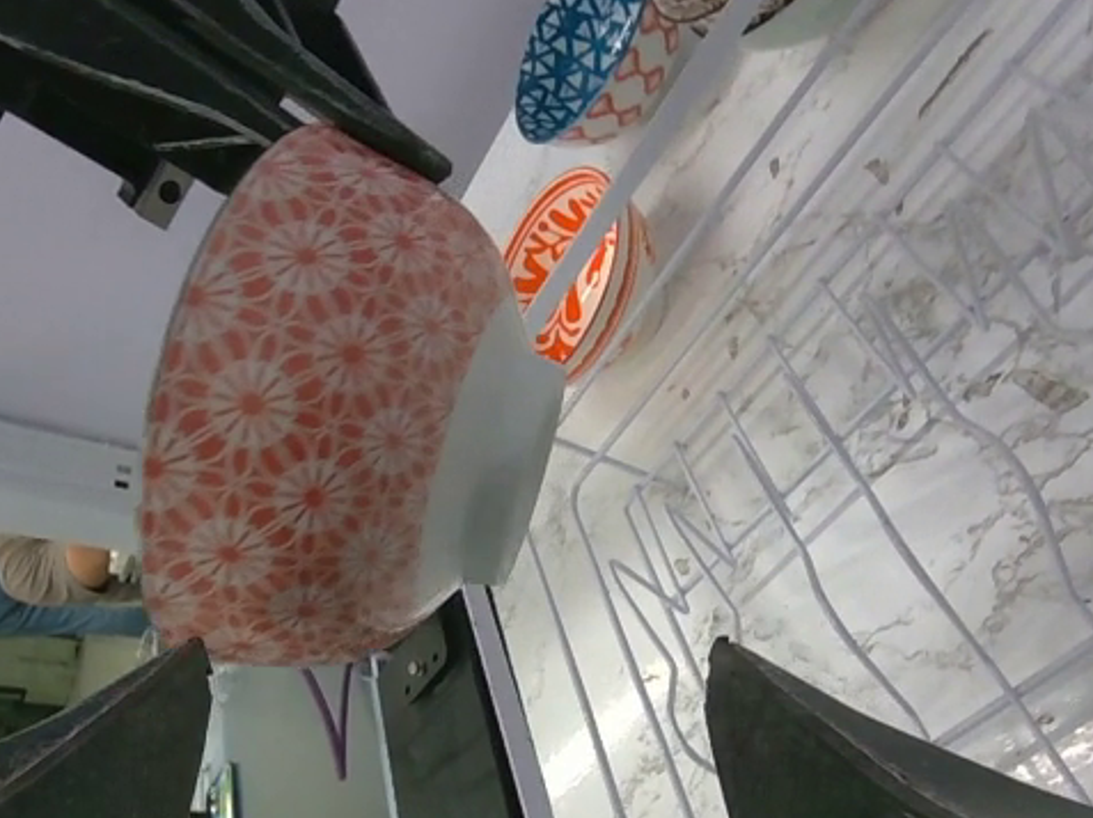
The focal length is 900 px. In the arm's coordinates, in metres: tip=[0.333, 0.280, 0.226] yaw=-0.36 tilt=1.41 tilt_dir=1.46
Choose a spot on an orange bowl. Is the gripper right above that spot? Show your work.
Orange bowl: pixel (601, 292)
Going straight down, the gripper lands at: (1077, 770)
Error right in the picture: about -0.119 m
Error up in the picture: about 0.226 m
Picture right, in the arm's axes = (cos(yaw), sin(yaw)) = (cos(-0.36), sin(-0.36)) = (0.936, -0.352)
Picture up, in the arm's axes = (-sin(yaw), cos(yaw)) = (0.352, 0.936)
Move = error right * picture right + error up * picture up = -0.119 * (0.936, -0.352) + 0.226 * (0.352, 0.936) = (-0.032, 0.253) m
Goal = tip + move = (0.333, 0.280) + (-0.032, 0.253) = (0.301, 0.533) m
Distance to move = sqrt((-0.032)^2 + 0.253^2) = 0.255 m
Lined up (within 0.02 m)? 0.255 >= 0.02, so no
